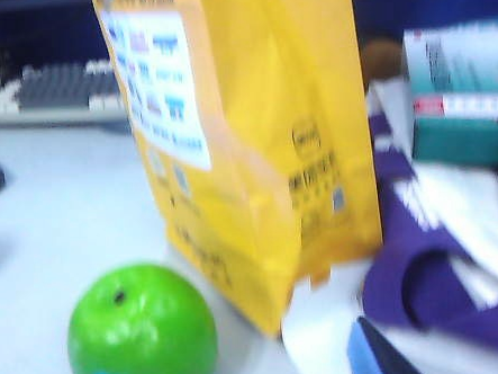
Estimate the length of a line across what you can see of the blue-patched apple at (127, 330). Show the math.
Real size ≈ 7.9 cm
Opposite edges: (69, 330), (215, 330)
Apparent size = 215 − 69 = 146 px
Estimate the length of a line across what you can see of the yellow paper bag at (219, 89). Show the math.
Real size ≈ 15.3 cm
Opposite edges: (128, 111), (357, 57)
Apparent size = √((357 − 128)² + (111 − 57)²) = 235 px
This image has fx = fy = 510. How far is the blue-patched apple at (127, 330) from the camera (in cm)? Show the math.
Distance from the camera = focal length × real size ÷ apparent size = 510 × 7.9 ÷ 146 = 27.6 cm
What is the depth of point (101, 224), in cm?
47.7
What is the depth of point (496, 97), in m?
0.35
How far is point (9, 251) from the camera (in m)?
0.46
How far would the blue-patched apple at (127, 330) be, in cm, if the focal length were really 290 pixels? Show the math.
Distance from the camera = focal length × real size ÷ apparent size = 290 × 7.9 ÷ 146 = 15.7 cm
